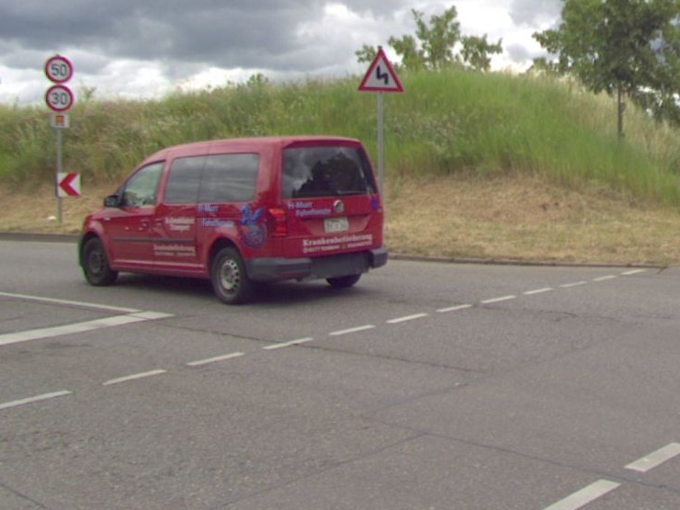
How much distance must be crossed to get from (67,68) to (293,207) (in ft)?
43.7

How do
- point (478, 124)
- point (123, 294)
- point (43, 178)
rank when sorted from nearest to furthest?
point (123, 294) < point (478, 124) < point (43, 178)

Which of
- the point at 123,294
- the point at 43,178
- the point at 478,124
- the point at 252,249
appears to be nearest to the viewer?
the point at 252,249

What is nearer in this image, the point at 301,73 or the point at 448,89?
the point at 448,89

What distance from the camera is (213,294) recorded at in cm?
1135

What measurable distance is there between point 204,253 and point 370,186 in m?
2.07

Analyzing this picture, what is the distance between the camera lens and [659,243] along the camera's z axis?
44.3 ft

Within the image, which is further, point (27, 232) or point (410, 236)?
point (27, 232)

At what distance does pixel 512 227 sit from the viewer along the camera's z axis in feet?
52.3

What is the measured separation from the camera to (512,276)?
38.8ft

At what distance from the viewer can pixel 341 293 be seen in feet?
35.8

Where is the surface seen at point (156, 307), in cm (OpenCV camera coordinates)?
(-190, 52, 1062)

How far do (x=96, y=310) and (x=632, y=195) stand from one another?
11.3 metres

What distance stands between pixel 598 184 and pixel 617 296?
891 centimetres

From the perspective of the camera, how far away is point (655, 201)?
1790 cm

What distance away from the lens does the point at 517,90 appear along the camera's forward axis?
22164 mm

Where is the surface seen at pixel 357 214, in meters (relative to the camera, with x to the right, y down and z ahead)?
(0.19, -0.40, 9.44)

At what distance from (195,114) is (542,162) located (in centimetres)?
1086

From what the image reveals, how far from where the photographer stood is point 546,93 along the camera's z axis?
22.3 meters

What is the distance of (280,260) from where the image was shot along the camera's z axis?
32.3 feet

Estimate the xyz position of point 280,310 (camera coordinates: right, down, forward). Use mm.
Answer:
(-557, 535, 9819)

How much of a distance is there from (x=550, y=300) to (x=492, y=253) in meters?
4.01

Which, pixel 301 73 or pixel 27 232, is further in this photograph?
pixel 301 73
